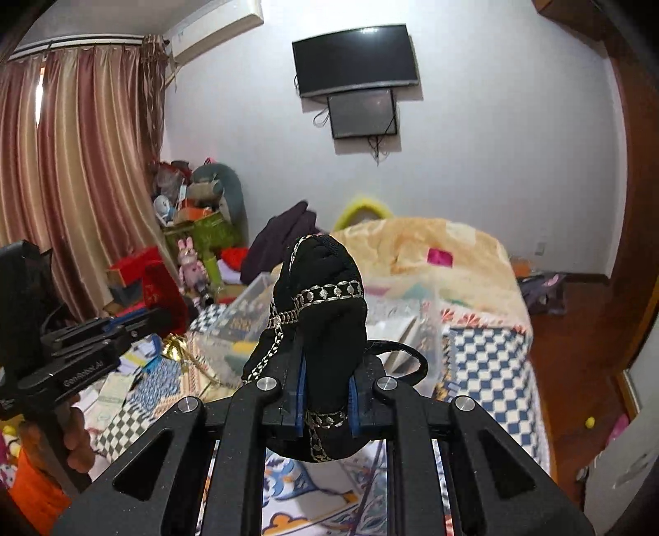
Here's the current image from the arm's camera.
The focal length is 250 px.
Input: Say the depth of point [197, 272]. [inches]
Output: 43.7 inches.
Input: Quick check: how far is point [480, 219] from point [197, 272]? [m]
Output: 1.666 metres.
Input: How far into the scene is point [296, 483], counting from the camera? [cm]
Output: 17.3 centimetres.
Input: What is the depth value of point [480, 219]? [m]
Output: 1.381 metres.
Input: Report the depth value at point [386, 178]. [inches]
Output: 57.9 inches.
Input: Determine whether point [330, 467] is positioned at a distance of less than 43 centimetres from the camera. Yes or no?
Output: Yes.
